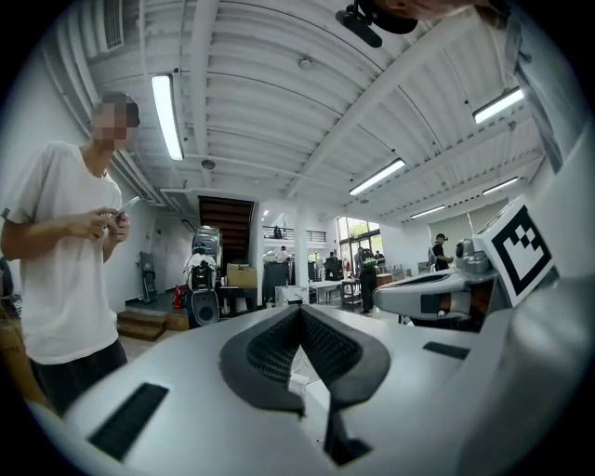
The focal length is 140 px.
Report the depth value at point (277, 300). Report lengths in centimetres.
Roughly 248.8 centimetres.
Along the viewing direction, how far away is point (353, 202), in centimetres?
Maybe 384.9 centimetres.
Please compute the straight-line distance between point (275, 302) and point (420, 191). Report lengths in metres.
Straight line: 4.609 metres.
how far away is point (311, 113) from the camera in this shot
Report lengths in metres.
Point (311, 113) sits about 1.389 metres away.
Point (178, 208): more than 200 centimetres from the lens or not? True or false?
true
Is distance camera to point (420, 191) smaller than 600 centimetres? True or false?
true
